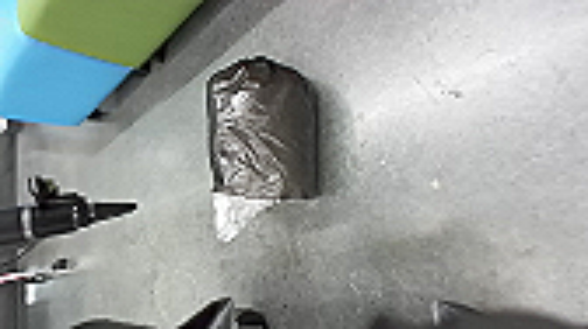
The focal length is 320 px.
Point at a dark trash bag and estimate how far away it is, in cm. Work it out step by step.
Location: (260, 92)
Edge pixels: (262, 57), (262, 197)
Size in pixels = 197 − 57 = 140 px
Actual size ≈ 30.3 cm
Depth = focal length × actual size ÷ size in pixels = 320 × 30.3 ÷ 140 = 69.3 cm
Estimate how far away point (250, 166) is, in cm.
64.3
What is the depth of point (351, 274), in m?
0.717
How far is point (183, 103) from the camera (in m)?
1.161
